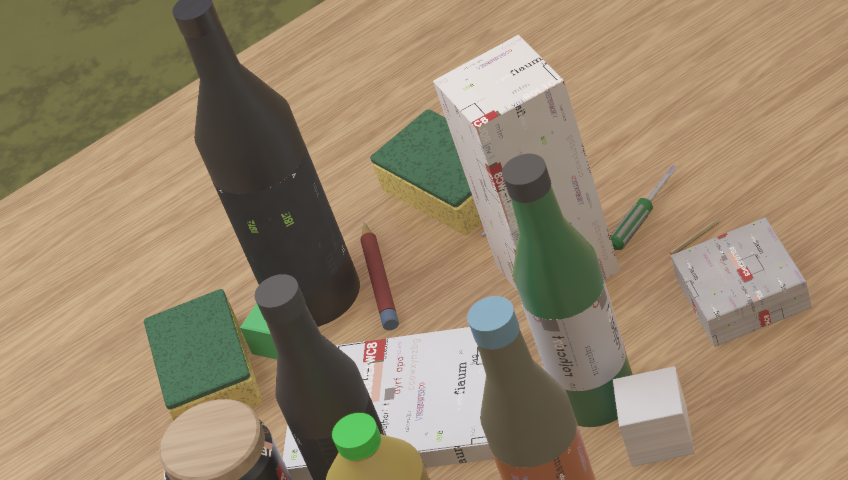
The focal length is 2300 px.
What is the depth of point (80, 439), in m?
1.803
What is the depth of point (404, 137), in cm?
189.9
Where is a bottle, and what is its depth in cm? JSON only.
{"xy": [564, 296], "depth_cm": 157.9}
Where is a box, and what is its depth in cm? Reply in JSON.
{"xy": [741, 282], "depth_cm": 169.3}
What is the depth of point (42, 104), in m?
3.184
